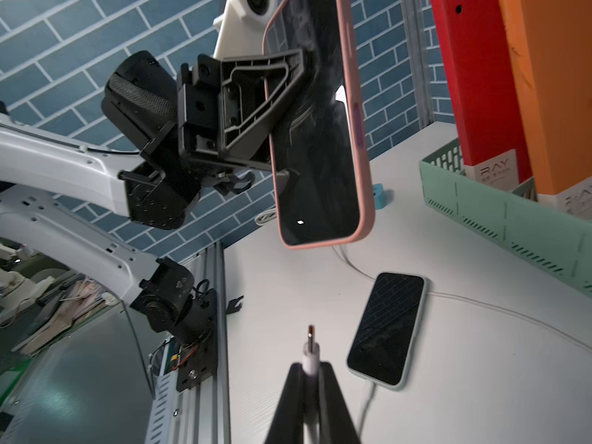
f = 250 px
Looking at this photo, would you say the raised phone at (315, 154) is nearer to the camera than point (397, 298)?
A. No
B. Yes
B

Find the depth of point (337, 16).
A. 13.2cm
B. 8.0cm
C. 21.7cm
A

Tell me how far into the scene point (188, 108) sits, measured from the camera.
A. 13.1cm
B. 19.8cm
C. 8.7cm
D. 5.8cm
B

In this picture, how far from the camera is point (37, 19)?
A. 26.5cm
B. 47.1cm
B

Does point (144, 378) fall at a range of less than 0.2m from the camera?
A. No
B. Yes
A

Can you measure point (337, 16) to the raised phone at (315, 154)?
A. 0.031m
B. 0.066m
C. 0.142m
B

